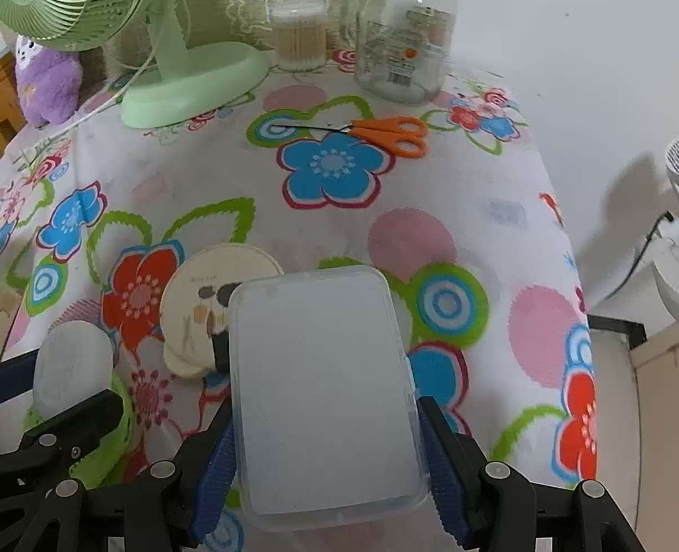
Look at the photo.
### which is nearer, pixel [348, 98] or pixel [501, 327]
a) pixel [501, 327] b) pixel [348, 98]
a

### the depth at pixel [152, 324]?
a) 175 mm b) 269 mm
a

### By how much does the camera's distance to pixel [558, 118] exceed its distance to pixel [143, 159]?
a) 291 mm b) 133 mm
b

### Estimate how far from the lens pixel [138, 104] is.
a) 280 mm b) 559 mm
a

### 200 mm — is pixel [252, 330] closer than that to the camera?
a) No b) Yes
b

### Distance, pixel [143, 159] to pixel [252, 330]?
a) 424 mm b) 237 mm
b

